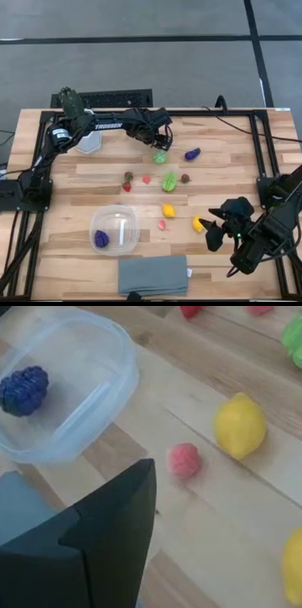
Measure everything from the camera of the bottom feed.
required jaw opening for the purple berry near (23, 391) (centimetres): 6.2
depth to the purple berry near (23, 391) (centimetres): 40.0
